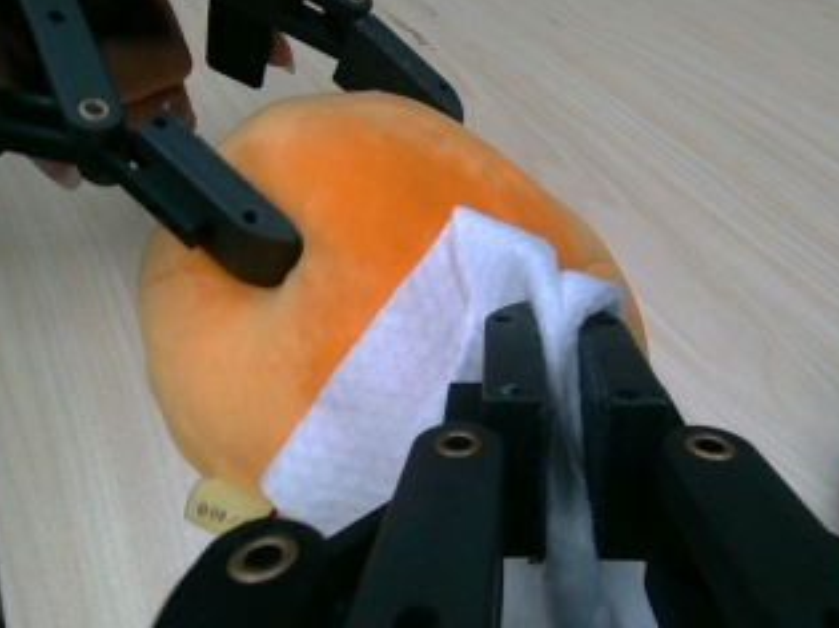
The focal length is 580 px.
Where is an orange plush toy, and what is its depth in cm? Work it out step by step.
Pixel: (360, 160)
Endpoints: (144, 346), (540, 189)
Apparent size = sqrt((540 - 144)^2 + (346 - 189)^2) = 426 px
Physical size: about 10.0 cm
Distance from the camera = focal length * physical size / apparent size = 580 * 10.0 / 426 = 13.6 cm
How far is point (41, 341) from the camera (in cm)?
22.5
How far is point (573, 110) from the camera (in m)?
0.310
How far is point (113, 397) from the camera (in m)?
0.209
